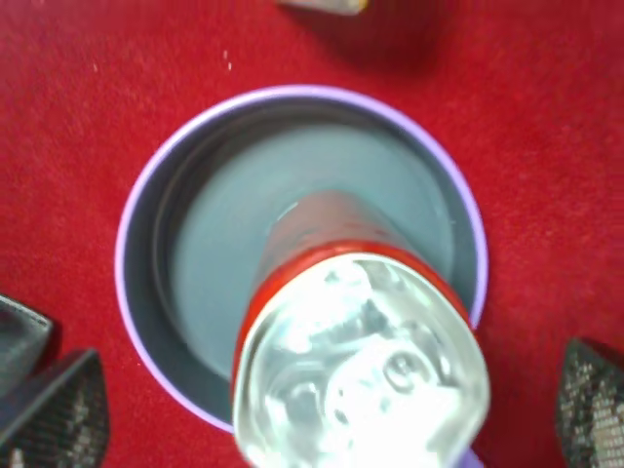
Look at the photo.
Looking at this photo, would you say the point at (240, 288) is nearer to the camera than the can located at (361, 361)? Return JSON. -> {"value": false}
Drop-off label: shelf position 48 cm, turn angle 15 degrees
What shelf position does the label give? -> 48 cm
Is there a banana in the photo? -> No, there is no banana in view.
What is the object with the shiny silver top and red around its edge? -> It is a drink can.
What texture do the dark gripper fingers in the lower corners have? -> Rough and bumpy
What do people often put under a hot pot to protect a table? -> A trivet
